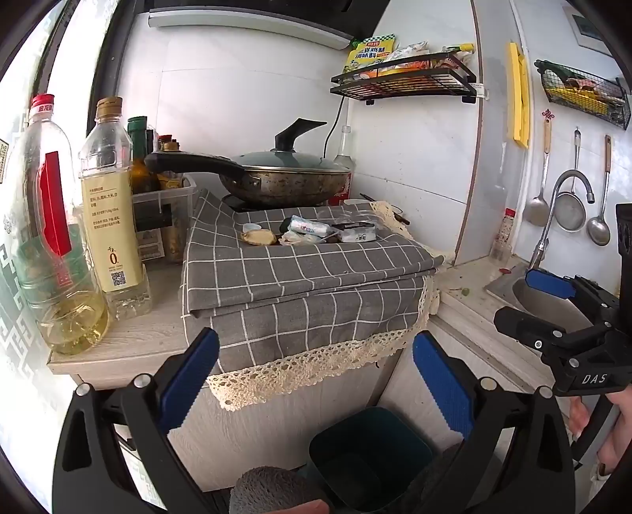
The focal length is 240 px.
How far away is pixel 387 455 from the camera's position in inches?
18.75

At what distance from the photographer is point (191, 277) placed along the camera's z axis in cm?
23.1

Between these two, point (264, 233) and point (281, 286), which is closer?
point (281, 286)

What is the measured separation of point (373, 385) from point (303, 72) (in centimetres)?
87.2

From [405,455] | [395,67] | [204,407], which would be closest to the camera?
[204,407]

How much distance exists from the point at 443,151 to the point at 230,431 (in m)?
0.692

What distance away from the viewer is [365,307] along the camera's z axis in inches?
10.65

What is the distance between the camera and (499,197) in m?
0.482

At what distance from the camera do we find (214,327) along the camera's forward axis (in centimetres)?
21.4

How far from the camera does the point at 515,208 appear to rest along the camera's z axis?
572 millimetres

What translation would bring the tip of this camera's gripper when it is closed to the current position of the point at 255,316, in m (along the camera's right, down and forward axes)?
(-0.055, 0.018, 0.095)

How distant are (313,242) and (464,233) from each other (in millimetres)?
349

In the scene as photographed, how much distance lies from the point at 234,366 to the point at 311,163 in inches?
15.06

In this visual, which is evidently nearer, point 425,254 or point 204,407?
point 204,407

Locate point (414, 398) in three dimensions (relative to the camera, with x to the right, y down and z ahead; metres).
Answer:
(0.227, 0.307, 0.445)

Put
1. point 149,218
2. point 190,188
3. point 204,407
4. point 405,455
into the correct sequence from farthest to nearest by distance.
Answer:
point 405,455
point 190,188
point 149,218
point 204,407

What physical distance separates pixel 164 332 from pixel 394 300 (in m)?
0.281

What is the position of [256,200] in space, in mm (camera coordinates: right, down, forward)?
(-112, -119, 456)

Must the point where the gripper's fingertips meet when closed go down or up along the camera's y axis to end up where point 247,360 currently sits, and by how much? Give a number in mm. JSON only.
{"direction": "down", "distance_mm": 57}

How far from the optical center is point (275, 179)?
0.408 metres

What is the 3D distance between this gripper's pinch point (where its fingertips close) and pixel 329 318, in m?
0.128

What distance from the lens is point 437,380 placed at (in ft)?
0.244

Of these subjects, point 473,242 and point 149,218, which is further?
point 473,242

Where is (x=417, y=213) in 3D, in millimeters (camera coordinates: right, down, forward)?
(257, -118, 551)

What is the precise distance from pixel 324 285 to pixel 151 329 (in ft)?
0.693

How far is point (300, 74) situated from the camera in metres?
0.581

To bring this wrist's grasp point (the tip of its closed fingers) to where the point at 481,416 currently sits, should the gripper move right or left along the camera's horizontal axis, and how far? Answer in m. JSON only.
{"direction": "right", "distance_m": 0.049}
